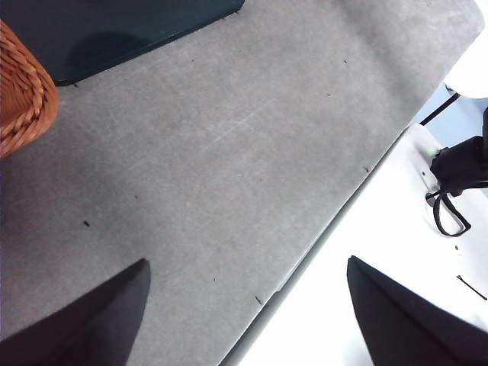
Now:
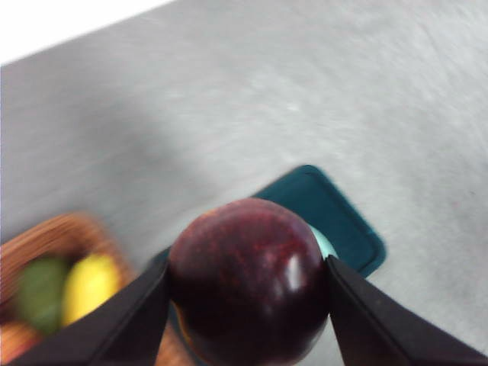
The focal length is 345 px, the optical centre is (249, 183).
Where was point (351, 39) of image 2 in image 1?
out of view
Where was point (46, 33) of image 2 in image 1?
out of view
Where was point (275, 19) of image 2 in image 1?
out of view
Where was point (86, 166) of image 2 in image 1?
out of view
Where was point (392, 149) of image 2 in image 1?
out of view
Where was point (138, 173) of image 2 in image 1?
out of view
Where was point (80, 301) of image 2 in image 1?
out of view
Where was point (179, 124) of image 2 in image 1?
out of view
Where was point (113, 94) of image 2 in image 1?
out of view
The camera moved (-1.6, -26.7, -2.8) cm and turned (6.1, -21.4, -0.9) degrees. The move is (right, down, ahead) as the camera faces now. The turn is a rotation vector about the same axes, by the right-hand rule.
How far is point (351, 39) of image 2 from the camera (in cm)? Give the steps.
In image 1: out of view, so can't triangulate
Depth by eye ≈ 60.2 cm
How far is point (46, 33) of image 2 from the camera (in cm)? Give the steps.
In image 1: out of view, so can't triangulate
Depth by eye ≈ 49.8 cm
